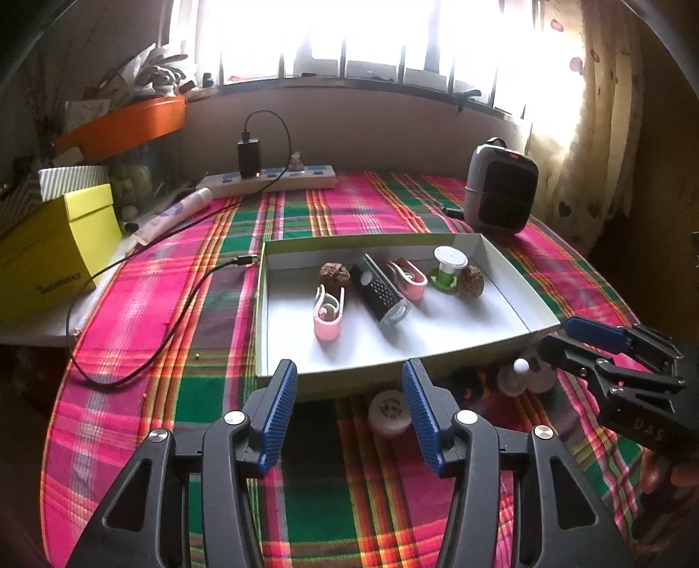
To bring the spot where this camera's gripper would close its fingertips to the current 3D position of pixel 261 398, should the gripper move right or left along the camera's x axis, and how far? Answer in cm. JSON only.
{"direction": "left", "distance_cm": 3.1}

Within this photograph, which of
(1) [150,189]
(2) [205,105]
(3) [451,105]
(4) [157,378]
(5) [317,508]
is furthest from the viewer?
(3) [451,105]

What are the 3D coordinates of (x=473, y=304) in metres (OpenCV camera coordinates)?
(0.121, 0.008, 0.244)

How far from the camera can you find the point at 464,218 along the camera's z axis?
38.2 centimetres

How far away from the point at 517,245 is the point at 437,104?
0.433 meters

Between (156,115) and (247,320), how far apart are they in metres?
0.424

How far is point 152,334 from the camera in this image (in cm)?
19.2

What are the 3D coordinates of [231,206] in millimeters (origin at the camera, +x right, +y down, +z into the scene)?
(-189, -146, 386)

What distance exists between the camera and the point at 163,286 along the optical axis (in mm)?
237

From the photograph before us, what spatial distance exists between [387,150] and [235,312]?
1.788 feet

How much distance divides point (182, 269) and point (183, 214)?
13.7 centimetres

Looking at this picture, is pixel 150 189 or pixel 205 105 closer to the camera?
pixel 150 189

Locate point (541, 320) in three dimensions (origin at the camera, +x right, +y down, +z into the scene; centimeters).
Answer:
(17.9, 2.2, 20.5)

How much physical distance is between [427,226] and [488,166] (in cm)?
12.9

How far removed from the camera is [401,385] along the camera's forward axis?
17.1 centimetres

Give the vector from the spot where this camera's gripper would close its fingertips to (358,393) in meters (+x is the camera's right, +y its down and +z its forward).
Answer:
(0.006, 0.030, 0.042)

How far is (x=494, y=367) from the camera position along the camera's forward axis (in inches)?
7.48

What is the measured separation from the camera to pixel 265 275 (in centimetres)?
23.2

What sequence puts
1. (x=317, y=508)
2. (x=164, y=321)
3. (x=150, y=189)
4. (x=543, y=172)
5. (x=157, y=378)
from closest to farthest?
(x=317, y=508), (x=157, y=378), (x=164, y=321), (x=150, y=189), (x=543, y=172)

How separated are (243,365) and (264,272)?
8.4cm

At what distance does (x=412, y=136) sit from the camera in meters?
0.564

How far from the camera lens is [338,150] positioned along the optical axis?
56.1 cm

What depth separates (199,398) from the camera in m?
0.158

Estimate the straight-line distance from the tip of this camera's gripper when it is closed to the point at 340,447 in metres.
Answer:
0.058

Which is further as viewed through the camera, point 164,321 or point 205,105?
point 205,105

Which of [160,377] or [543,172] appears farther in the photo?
[543,172]

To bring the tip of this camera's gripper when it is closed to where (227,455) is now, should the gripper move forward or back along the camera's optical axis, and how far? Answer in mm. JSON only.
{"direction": "back", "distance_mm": 73}
